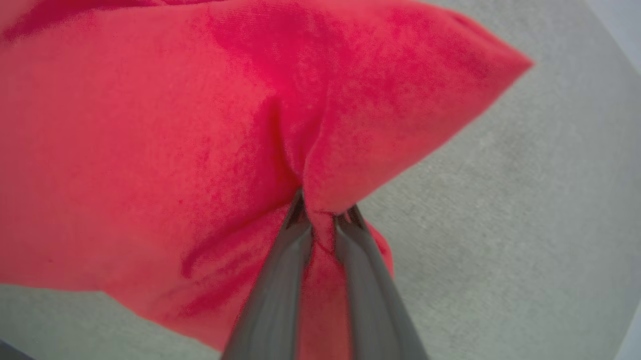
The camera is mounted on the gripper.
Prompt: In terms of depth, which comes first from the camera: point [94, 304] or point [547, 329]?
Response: point [94, 304]

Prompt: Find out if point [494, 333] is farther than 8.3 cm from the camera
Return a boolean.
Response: true

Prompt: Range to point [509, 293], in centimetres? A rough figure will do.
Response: 18 cm

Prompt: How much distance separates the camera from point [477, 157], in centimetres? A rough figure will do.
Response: 17 cm

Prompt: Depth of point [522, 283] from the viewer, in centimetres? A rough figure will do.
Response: 18 cm

